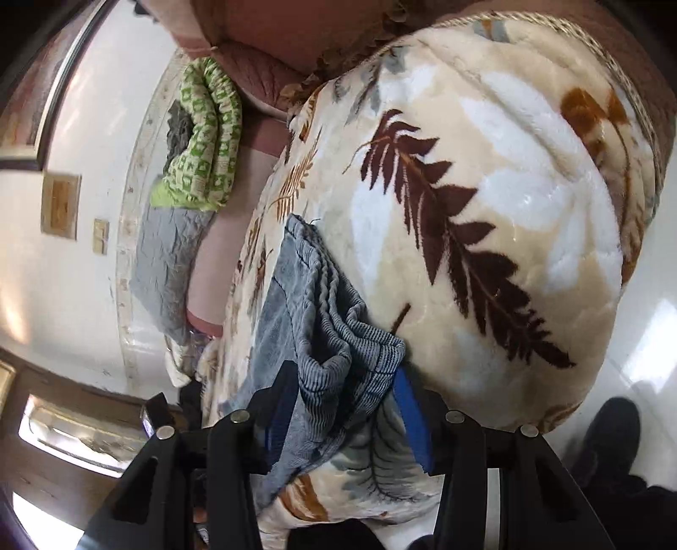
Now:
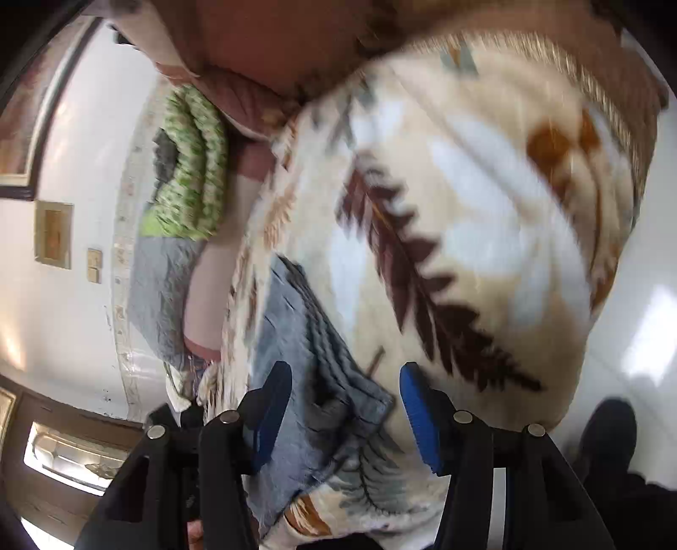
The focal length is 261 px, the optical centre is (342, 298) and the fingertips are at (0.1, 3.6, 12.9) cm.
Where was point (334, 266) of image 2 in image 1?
[356, 220]
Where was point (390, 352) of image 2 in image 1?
[417, 307]
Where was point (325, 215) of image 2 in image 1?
[347, 174]
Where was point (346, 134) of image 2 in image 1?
[372, 99]
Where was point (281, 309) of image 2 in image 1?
[293, 269]
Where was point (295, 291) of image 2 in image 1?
[311, 246]
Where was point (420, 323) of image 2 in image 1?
[454, 274]
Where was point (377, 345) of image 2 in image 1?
[402, 300]
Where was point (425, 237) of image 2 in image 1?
[459, 184]
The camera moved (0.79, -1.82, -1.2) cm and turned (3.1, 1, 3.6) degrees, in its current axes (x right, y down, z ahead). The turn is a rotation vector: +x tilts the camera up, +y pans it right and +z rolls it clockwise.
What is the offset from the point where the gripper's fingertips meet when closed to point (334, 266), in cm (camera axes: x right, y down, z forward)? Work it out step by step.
Same point in image 1: (356, 220)
Lens distortion: too large to triangulate
Depth ≈ 16.8 cm
Right of the camera = (x − centre x) × depth / focal length = (334 − 342) × 16.8 / 261 = -0.5 cm
Down from the camera = (y − centre y) × depth / focal length = (266 − 298) × 16.8 / 261 = -2.1 cm
From the fingertips = (right, down, depth) − fingertips = (-0.5, -2.1, 16.8) − (0.1, 3.6, 12.9) = (-0.6, -5.7, 3.9) cm
Between the fingers? no
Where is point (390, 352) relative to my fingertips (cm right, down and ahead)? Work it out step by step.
Same point in image 1: (417, 307)
Lens distortion: small
Corrected for the turn = (417, 307) rotated by (-3.1, -1, -3.6) degrees = (413, 317)
Shift in y = 317 − 352 = -35 px
Pixels from centre = 317 − 298 = 19 px
Depth = (focal length × move down − pixels from centre × move ahead) / shift = (261 × (-1.82) − 19 × (-1.2)) / (-35) = (-475.02 − (-22.8)) / (-35) = -452.22 / (-35) = 12.9 cm
Right of the camera = (x − centre x) × depth / focal length = (390 − 342) × 12.9 / 261 = 2.4 cm
Down from the camera = (y − centre y) × depth / focal length = (352 − 298) × 12.9 / 261 = 2.7 cm
From the fingertips = (right, down, depth) − fingertips = (2.4, 2.7, 12.9) − (0.1, 3.6, 12.9) = (2.3, -0.9, 0.0) cm
Between the fingers? maybe
